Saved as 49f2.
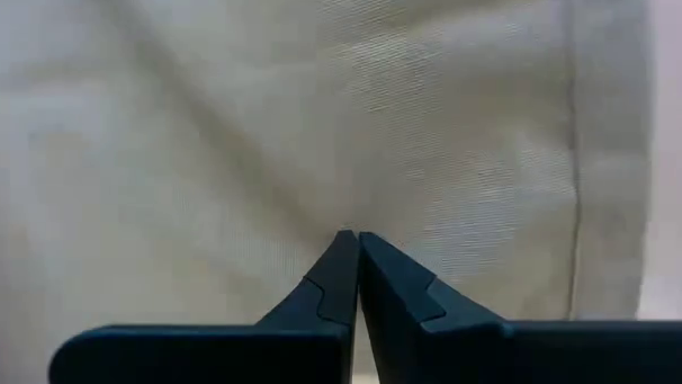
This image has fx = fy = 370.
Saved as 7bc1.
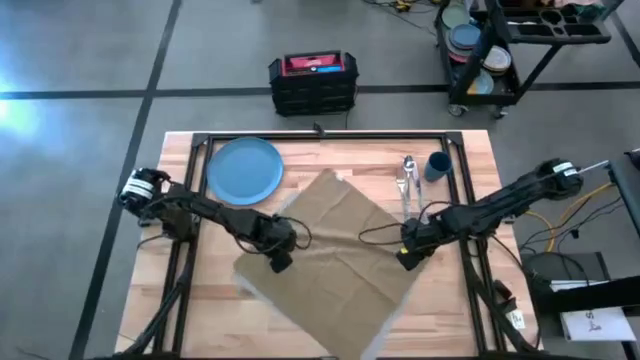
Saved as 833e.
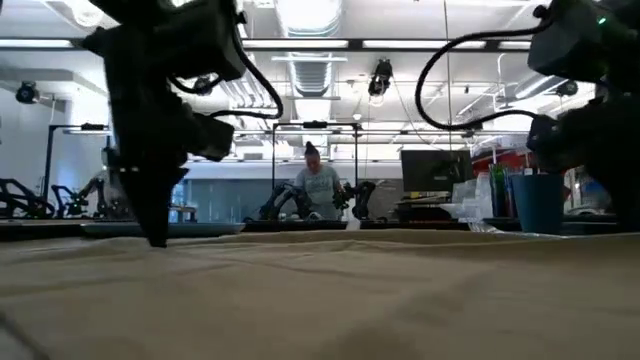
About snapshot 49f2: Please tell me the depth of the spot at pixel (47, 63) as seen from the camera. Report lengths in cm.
11.5 centimeters.
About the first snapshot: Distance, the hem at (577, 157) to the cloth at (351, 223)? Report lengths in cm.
6.5 centimeters.
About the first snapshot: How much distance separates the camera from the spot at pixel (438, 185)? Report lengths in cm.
10.5 centimeters.
